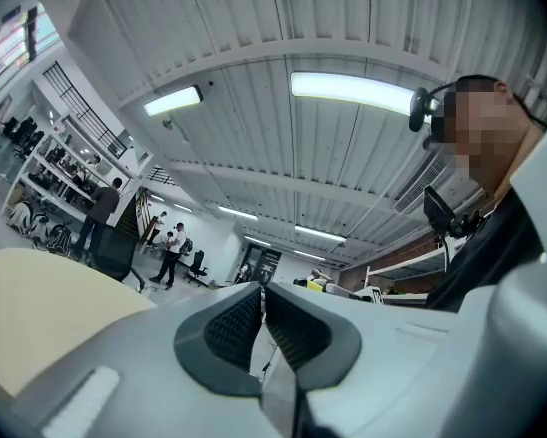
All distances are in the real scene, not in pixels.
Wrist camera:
Between the spot at pixel (133,168) and the spot at pixel (374,190), how far is it? Tell me briefly.
Close to 8.70 m.
Report the depth value at the spot at pixel (279,162). Tell me briefly.
Looks like 2.30 m.
Give the 3D distance separating the spot at pixel (152,222) and the spot at pixel (279,162). Tell me briefly.
Approximately 5.47 m.
For the log: distance between the spot at pixel (371,279) and the spot at pixel (148,262)? Tell me briefly.
roughly 6.12 m
How much extra depth does the spot at pixel (133,168) have over the spot at pixel (374,190)? Tell me briefly.
Roughly 2.93 m.
